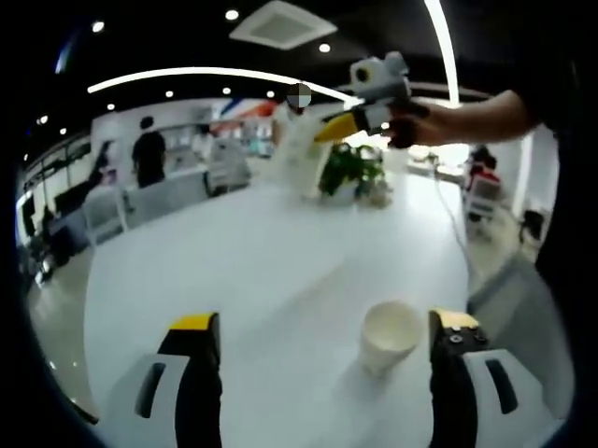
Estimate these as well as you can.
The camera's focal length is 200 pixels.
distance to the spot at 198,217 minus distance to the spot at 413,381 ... 57.0 cm.
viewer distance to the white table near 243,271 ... 45.0 cm.
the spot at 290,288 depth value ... 40.2 cm.
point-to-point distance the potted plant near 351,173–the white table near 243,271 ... 58.7 cm.
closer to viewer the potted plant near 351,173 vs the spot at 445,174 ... The potted plant near 351,173.
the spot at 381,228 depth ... 67.2 cm.
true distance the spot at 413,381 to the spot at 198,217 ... 93.2 cm.
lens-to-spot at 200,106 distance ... 358.2 cm.
